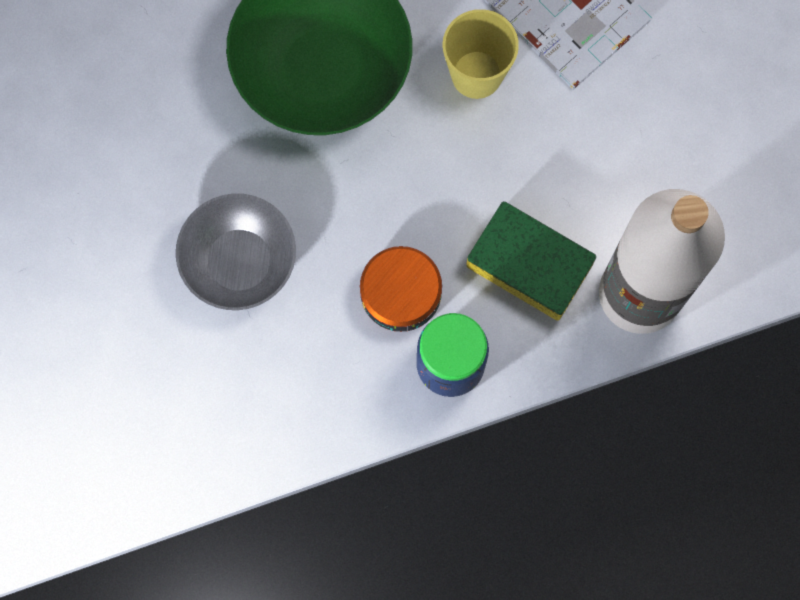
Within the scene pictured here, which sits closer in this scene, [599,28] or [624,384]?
[599,28]

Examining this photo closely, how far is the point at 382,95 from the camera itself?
1.753 m

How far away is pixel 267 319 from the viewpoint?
5.672ft

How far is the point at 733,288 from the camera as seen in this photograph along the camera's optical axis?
173.5 cm

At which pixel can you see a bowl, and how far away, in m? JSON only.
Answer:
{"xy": [319, 60], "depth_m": 1.787}

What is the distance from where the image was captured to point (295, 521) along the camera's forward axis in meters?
2.289

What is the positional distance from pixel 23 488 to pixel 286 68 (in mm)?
522

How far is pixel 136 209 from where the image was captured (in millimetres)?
1755

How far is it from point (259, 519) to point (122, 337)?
0.631 metres

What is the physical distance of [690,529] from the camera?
2286mm

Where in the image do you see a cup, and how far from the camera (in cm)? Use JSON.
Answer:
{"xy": [479, 51], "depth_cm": 178.8}

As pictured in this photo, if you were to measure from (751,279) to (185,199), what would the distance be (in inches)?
23.71

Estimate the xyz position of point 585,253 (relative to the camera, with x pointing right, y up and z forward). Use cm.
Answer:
(19.1, 4.8, 170.8)

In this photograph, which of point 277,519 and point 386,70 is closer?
point 386,70

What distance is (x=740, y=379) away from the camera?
233.2cm

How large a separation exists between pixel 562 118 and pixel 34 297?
23.24 inches

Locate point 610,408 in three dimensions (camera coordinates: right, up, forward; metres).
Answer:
(0.295, -0.152, 2.323)

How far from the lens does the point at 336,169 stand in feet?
5.790

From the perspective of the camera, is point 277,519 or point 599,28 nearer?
point 599,28
